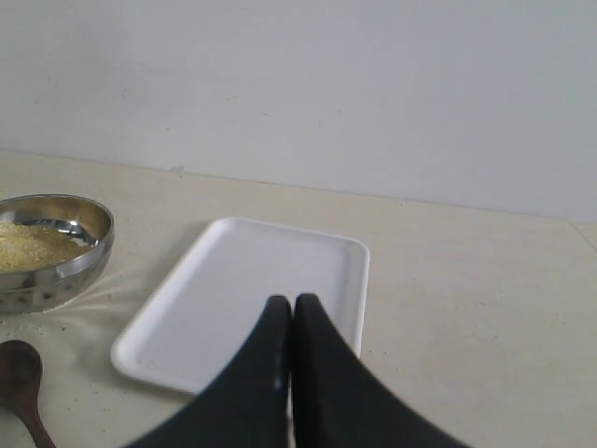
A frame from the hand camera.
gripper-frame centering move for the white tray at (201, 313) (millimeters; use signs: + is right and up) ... -85, -174
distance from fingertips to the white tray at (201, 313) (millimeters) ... 330
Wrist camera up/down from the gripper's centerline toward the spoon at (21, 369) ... down
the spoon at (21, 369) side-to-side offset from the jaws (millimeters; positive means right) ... -201
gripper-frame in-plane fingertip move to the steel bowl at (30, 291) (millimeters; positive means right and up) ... -209, -123
